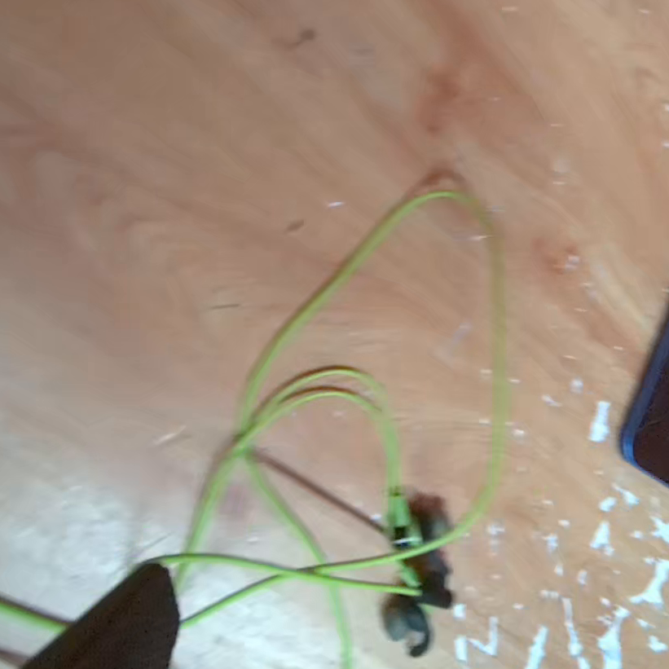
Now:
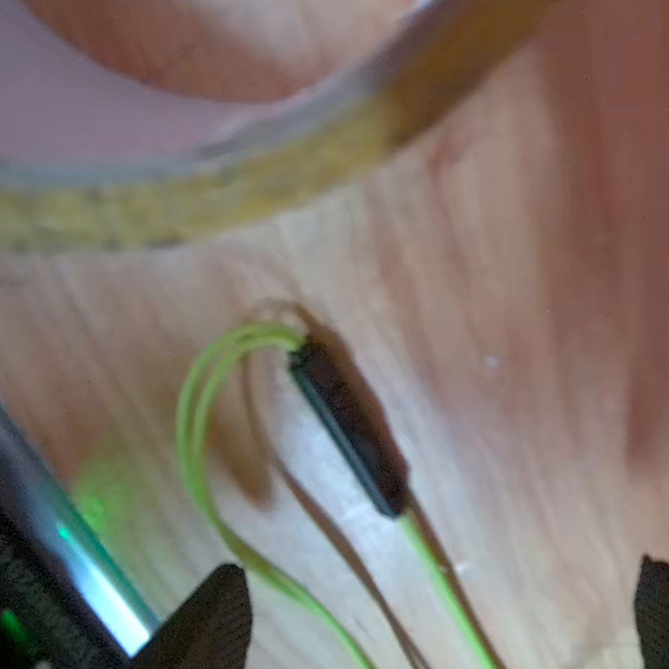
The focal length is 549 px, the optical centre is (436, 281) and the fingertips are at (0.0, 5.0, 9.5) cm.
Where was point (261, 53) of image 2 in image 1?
out of view
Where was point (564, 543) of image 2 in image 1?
[41, 512]
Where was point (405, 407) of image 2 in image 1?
out of view
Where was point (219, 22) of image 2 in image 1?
out of view
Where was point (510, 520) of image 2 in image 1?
out of view
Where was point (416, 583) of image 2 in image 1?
out of view
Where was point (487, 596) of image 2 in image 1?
[14, 582]
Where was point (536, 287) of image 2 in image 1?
out of view
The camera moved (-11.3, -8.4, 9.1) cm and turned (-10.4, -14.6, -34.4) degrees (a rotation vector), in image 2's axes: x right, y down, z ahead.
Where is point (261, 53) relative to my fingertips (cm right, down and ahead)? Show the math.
Match in image 1: out of view, so can't triangulate
Depth: about 7.8 cm
Right of the camera: about -2.5 cm
Down from the camera: about -3.0 cm
From the fingertips = (right, down, depth) - fingertips = (-2.5, -3.0, 7.8) - (0.0, 5.0, 9.5) = (-2.5, -8.0, -1.7) cm
Between the fingers? no
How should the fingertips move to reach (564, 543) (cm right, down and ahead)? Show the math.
Match in image 1: (41, 512)
Lens distortion: small
With the camera's turn undone = (41, 512) rotated by (10.4, 14.6, 34.4) degrees = (201, 203)
Disparity in x = 201 - 564 = -363 px
Pixels from centre = 201 - 436 = -235 px
Depth = (focal length * move right - pixels from centre * move ahead) / disparity = (549 * (-11.3) - (-235) * 9.1) / (-363) = (-6203.7 - (-2138.5)) / (-363) = -4065.2 / (-363) = 11.2 cm
Right of the camera: about 2.6 cm
Down from the camera: about 5.0 cm
From the fingertips = (right, down, depth) - fingertips = (2.6, 5.0, 11.2) - (0.0, 5.0, 9.5) = (2.6, 0.0, 1.7) cm
Between the fingers? no
